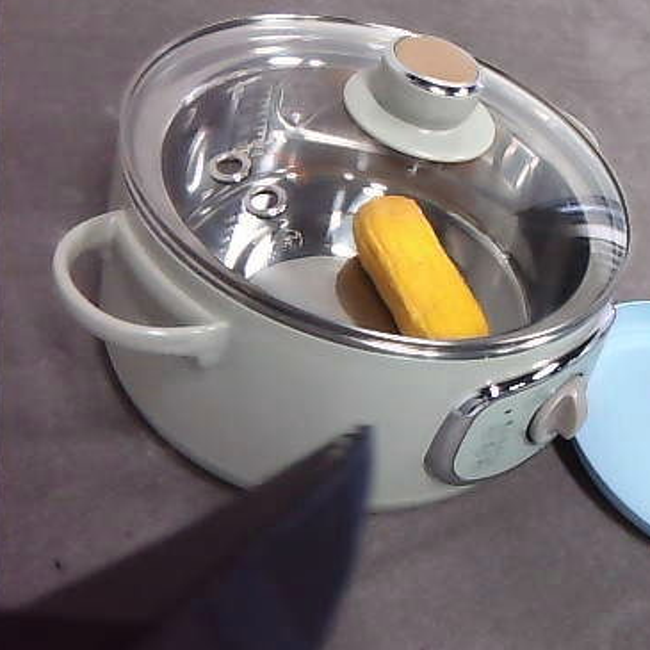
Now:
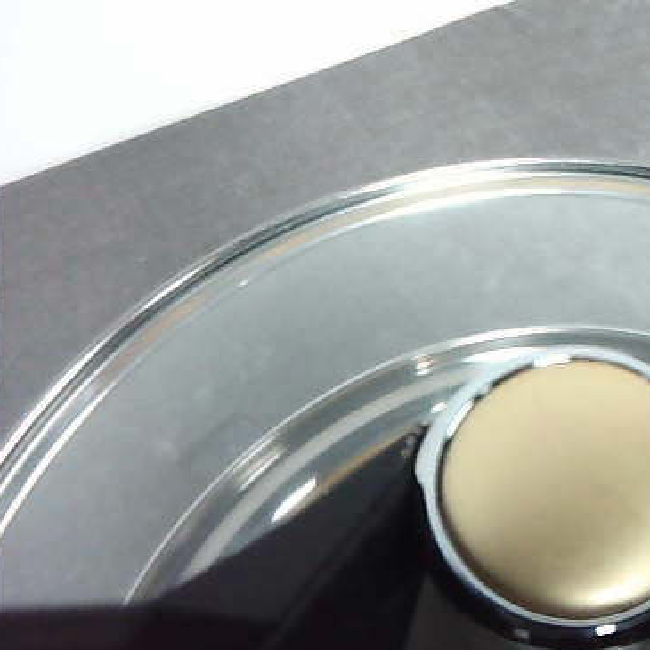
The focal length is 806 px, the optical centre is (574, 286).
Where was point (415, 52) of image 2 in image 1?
out of view
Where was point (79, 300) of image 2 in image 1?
[49, 17]
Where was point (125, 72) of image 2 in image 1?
out of view
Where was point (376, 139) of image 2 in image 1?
[297, 6]
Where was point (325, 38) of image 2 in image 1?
out of view
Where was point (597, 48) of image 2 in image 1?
[470, 15]
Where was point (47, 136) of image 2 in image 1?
out of view
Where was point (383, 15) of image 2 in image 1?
out of view
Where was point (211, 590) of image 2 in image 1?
on the gripper
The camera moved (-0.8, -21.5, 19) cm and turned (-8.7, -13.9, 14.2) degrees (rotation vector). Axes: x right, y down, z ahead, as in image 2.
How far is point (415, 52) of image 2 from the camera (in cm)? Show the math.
Match in image 1: out of view, so can't triangulate
Depth ≈ 59.7 cm
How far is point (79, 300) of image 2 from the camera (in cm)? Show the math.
Match in image 1: (49, 17)
Lens distortion: small
With the camera's turn undone = (49, 17) rotated by (8.7, 13.9, -14.2) degrees = (217, 25)
Shift in y = 25 - 300 = -275 px
Pixels from centre = 25 - 286 = -261 px
Depth = (focal length · move down - pixels from centre · move ahead) / shift = (806 · (-21.5) - (-261) · 19) / (-275) = (-17329 - (-4959)) / (-275) = -12370 / (-275) = 45.0 cm
